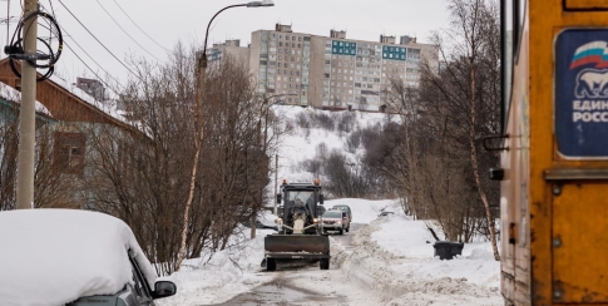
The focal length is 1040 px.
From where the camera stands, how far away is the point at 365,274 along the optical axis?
1112 inches

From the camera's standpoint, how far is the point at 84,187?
27379 mm

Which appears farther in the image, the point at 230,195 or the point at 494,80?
the point at 230,195

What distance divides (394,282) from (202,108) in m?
9.54

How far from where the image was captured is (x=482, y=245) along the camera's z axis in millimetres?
34109

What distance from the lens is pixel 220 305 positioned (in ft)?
67.5

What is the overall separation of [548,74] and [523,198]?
53 centimetres

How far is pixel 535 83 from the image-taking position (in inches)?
154

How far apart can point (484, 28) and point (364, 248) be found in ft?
51.5

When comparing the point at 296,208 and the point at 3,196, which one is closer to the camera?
the point at 3,196

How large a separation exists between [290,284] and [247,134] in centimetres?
1151

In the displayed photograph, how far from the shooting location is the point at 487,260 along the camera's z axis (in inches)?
1074

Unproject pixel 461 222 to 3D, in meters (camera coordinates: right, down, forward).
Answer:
(5.49, 2.42, 36.01)

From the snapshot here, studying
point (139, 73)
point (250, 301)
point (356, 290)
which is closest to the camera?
point (250, 301)

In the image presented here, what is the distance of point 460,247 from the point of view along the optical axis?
2895cm

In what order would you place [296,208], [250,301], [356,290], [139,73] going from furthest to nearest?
1. [296,208]
2. [139,73]
3. [356,290]
4. [250,301]

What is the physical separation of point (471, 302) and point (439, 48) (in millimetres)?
14698

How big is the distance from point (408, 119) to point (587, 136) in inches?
2227

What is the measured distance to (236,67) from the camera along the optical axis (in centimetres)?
4170

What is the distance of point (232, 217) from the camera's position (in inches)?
1410

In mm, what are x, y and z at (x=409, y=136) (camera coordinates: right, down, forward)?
(5989, -962, 58861)

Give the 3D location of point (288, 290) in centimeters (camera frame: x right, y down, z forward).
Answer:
(-36, 331, 2513)

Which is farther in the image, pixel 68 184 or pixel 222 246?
pixel 222 246
